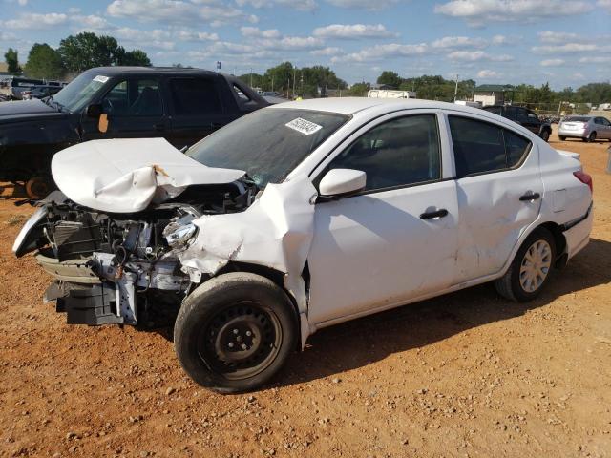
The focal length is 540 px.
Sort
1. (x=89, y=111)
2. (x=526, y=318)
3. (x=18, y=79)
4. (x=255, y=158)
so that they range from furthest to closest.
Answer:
1. (x=18, y=79)
2. (x=89, y=111)
3. (x=526, y=318)
4. (x=255, y=158)

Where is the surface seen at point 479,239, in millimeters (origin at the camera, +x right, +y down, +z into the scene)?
(1352, 78, 4168)

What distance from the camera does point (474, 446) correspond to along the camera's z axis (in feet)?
9.80

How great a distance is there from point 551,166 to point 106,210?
12.2ft

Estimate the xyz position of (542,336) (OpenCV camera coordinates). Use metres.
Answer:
(1.88, 0.85, 4.25)

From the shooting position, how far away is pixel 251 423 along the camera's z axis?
10.0 ft

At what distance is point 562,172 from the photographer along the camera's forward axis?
4.81 m

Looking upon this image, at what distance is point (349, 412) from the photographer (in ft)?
10.5

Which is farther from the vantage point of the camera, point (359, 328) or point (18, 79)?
point (18, 79)

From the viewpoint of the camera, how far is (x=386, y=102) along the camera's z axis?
405cm

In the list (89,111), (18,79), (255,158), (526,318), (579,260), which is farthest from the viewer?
(18,79)

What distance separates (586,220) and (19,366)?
193 inches

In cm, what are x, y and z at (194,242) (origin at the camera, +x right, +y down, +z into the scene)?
(-64, 8, 309)

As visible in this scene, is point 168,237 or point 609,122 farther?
point 609,122

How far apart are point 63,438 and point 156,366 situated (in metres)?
0.81

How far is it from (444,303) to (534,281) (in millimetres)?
821

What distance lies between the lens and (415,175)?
3.86 meters

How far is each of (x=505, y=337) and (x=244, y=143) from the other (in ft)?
8.31

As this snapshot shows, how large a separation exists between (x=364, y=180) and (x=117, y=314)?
67.1 inches

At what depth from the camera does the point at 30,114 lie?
7441mm

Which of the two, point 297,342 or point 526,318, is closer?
point 297,342

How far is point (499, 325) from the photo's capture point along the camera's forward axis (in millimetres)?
4402

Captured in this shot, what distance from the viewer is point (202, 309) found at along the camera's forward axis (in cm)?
308
